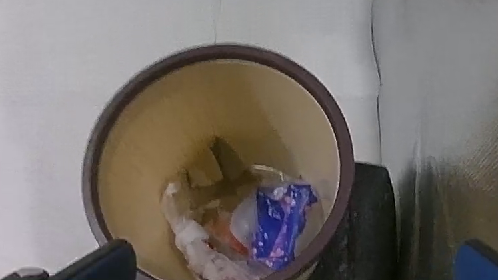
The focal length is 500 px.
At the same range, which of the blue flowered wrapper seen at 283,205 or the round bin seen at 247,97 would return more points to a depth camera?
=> the round bin
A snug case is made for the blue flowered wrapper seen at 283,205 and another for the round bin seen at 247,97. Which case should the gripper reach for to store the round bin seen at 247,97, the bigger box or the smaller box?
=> the bigger box
